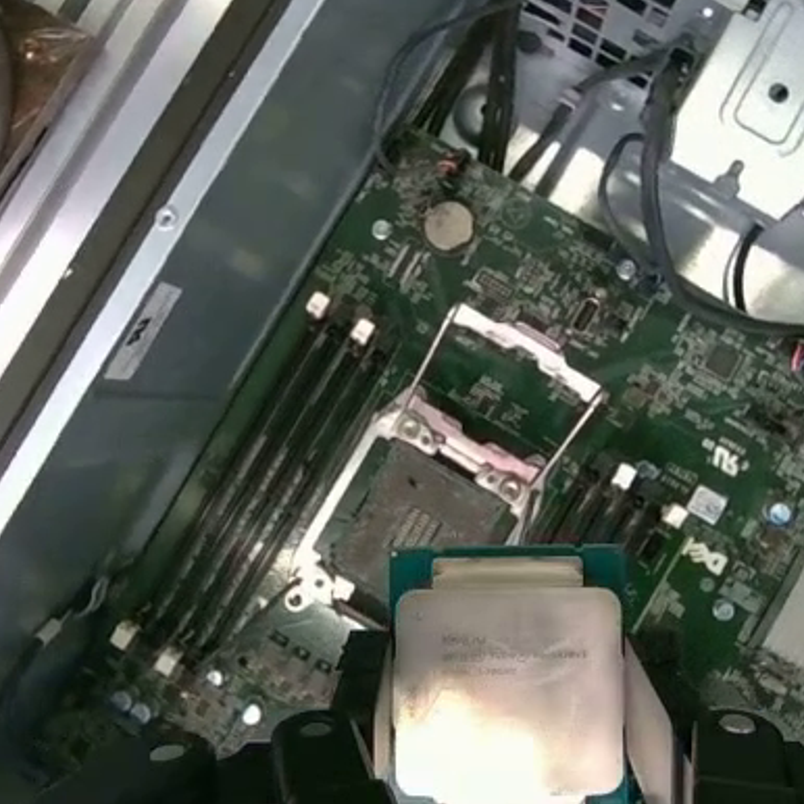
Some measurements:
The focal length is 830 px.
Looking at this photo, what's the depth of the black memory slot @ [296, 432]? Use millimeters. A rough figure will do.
roughly 332 mm
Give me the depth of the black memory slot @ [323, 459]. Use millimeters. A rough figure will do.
roughly 327 mm
